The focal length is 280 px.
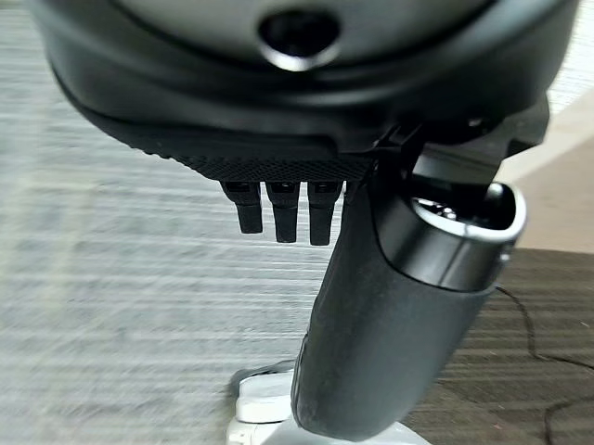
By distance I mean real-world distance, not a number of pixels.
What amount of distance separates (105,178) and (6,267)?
255 millimetres

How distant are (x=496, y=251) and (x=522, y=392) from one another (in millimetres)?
777

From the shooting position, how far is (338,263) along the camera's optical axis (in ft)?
0.26

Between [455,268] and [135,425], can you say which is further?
[135,425]

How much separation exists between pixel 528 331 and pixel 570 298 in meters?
0.15

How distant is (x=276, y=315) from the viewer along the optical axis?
59.6 cm

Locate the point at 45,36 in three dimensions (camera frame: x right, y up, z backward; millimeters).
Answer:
(-45, 33, -46)

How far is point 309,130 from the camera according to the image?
57 mm

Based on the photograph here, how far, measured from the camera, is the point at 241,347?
574 millimetres

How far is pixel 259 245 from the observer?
2.037ft

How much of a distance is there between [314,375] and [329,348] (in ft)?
0.05

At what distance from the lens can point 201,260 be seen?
59.8cm

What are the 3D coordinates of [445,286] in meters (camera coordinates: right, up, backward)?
(0.031, -0.012, -0.064)

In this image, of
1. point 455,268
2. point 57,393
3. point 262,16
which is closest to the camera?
point 262,16

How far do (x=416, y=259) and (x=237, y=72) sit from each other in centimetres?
5.2

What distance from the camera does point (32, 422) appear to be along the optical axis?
0.50 m

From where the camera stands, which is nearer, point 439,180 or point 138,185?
point 439,180

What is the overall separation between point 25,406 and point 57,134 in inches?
21.86

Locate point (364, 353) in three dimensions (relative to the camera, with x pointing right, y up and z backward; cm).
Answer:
(1.5, -3.4, -7.9)

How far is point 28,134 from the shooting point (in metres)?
0.61

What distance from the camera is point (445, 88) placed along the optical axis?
0.05 metres

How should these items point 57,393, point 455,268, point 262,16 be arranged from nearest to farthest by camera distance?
point 262,16 → point 455,268 → point 57,393

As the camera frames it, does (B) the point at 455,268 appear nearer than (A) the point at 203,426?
Yes
